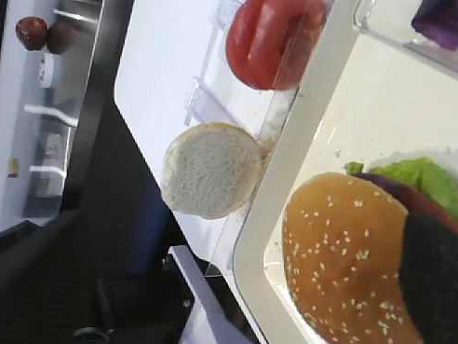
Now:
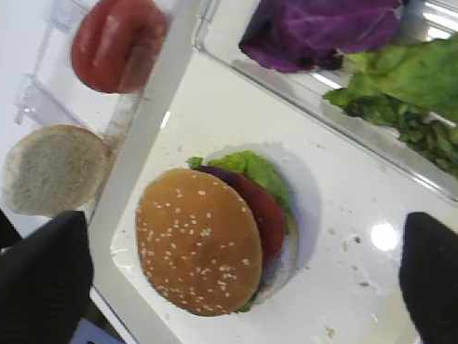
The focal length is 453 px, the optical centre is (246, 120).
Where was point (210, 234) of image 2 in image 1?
[368, 258]
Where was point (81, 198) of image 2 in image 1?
[235, 202]
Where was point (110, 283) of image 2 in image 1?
[261, 297]
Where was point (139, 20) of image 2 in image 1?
[295, 7]
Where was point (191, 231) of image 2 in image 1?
[344, 251]
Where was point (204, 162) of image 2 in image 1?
[365, 169]
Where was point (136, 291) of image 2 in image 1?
[288, 310]
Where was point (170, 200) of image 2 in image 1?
[320, 209]
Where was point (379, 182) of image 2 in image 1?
out of view
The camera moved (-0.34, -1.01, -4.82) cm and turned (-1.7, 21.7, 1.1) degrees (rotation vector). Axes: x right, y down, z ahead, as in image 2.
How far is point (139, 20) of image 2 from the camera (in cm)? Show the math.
Match in image 1: (295, 7)
Lens distortion: small
Without the rotation = (295, 7) rotated by (1.7, -21.7, -1.1) degrees = (117, -11)
Disparity in y = -11 - 20 = -31 px
Pixels from centre = -11 - 120 = -131 px
Depth = (focal length * move down - pixels from centre * move ahead) / disparity = (453 * (-1.01) - (-131) * (-4.82)) / (-31) = (-457.53 - 631.42) / (-31) = -1088.95 / (-31) = 35.1 cm
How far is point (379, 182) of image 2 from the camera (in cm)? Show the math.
Match in image 1: out of view, so can't triangulate
Depth by eye ~ 27.2 cm
